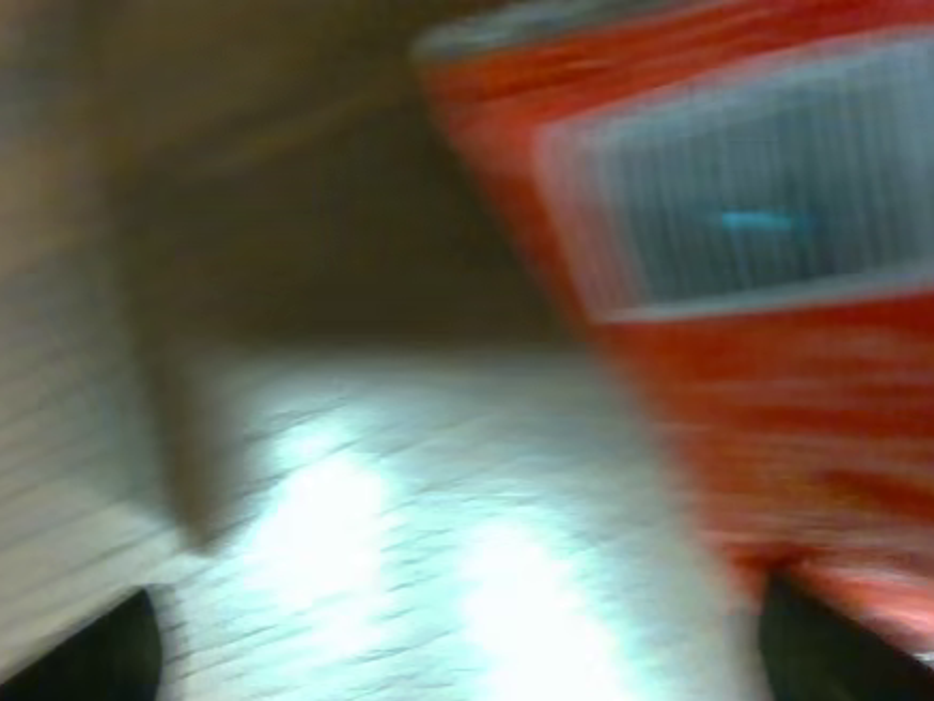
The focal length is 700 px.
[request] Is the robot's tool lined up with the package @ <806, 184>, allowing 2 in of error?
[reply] no
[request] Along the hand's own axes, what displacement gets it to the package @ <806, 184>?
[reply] right: 1.8 in / up: 2.3 in / forward: 0.8 in
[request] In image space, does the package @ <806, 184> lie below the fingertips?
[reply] no
